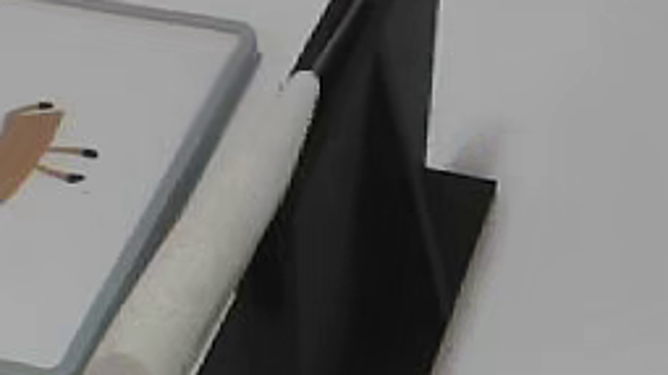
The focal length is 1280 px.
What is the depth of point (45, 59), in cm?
56.4
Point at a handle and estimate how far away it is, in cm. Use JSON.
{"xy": [137, 371], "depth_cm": 27.1}
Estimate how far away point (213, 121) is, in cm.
53.3
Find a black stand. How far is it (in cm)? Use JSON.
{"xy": [318, 365], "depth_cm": 41.0}
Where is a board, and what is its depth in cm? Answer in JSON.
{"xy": [32, 129], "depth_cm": 53.4}
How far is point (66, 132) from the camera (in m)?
0.53
